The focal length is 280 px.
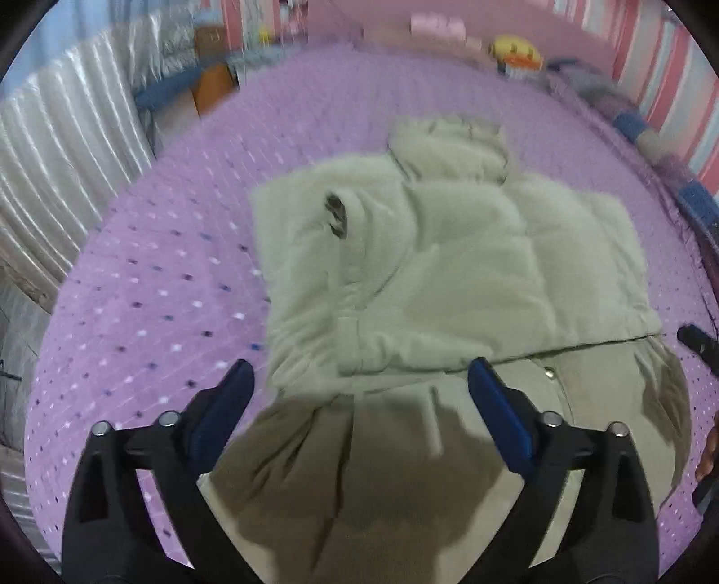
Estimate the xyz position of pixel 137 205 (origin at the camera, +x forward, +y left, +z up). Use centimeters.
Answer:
(36.0, 38.2, 14.6)

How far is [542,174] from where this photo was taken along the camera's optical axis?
0.42 meters

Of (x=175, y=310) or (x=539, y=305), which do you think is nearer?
(x=539, y=305)

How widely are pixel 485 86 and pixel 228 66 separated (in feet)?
4.43

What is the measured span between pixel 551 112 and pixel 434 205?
0.93 m

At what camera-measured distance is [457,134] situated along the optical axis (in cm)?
37.2

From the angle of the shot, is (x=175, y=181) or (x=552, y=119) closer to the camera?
(x=175, y=181)

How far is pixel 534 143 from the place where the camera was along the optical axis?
0.49 m

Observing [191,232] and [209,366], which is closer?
[209,366]

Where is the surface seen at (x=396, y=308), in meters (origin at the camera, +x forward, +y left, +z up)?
(0.214, -0.032, -0.015)

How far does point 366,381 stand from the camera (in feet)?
0.67

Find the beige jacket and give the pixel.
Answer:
(450, 270)

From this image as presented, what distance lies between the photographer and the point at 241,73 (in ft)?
3.77

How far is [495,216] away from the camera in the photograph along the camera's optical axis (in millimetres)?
235

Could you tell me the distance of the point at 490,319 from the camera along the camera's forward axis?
0.20 metres

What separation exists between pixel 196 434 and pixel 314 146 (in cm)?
46.5

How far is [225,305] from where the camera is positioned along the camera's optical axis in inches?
10.53

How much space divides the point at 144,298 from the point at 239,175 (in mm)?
236
